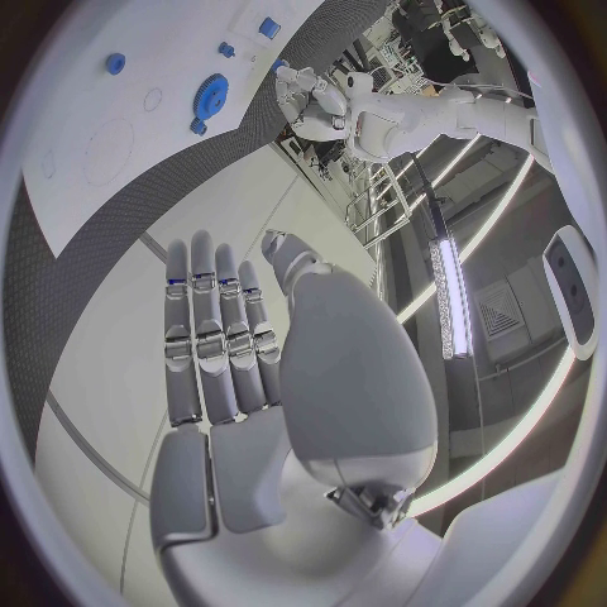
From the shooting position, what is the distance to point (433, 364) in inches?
69.05

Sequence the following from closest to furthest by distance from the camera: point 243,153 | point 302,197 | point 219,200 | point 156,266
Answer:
point 243,153, point 156,266, point 219,200, point 302,197

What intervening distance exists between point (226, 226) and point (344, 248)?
959mm

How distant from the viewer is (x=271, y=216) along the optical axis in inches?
51.55

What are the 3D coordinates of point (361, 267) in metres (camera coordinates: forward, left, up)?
(1.454, -0.561, 0.262)

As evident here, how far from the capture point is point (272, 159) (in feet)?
3.789

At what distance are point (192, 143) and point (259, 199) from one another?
109.0cm

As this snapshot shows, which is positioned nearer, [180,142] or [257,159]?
[180,142]

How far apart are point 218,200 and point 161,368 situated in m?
1.001

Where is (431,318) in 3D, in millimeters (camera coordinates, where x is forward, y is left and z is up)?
(1949, -1856, -154)

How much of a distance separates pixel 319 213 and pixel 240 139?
1.057 meters

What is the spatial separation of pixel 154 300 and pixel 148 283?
90 millimetres

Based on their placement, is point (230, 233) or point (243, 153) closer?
point (243, 153)

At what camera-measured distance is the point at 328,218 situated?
1372mm

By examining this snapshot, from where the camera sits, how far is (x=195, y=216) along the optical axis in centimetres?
94.6

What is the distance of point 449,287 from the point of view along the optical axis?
0.487m

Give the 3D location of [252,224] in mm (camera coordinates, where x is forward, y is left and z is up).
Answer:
(1255, 357, 498)

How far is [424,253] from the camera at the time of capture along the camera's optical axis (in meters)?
2.152

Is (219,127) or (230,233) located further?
(230,233)

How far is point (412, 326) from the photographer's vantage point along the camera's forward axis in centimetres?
216.7

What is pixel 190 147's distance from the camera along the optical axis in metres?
0.230

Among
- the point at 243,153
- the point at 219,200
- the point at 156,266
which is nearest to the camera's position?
the point at 243,153

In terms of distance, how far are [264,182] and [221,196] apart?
1.153ft
